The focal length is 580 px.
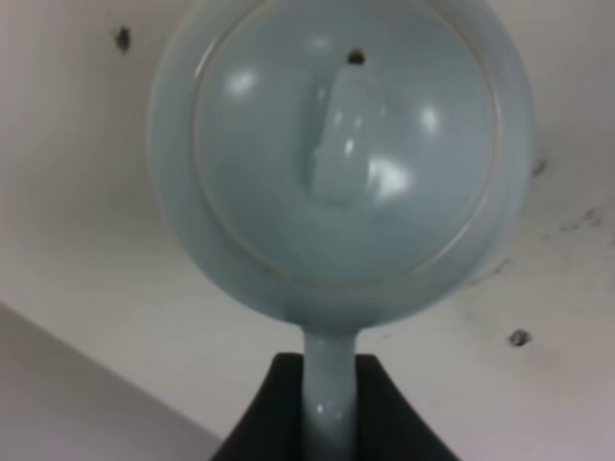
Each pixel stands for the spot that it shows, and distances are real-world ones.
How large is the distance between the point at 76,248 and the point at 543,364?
0.254 meters

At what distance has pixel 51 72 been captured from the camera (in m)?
0.256

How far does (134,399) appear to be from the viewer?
38.3 centimetres

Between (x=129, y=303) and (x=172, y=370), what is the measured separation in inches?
2.26

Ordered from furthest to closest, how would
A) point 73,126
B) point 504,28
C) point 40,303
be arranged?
point 40,303 > point 73,126 > point 504,28

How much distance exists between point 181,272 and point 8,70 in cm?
12.6

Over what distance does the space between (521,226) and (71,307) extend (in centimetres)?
25.7

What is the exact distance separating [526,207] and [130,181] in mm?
183

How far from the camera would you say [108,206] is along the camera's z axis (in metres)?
0.298

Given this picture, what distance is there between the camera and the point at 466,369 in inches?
12.22

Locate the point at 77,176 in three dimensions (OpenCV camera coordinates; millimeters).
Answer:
(-113, -25, 289)

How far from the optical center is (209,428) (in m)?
0.392

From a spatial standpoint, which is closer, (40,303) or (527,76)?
(527,76)

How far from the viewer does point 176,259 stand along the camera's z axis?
311 millimetres

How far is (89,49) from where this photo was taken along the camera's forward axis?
24.6 cm

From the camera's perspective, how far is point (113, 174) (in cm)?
28.4

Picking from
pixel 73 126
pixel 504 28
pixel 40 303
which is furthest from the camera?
pixel 40 303

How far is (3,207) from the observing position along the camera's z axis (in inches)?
12.27

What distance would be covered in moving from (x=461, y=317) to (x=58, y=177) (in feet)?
0.693

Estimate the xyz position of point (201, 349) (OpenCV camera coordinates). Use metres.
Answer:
(-0.064, 0.072, 0.350)

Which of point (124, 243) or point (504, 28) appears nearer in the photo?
point (504, 28)

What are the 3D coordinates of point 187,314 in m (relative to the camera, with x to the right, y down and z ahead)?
(-0.069, 0.050, 0.335)
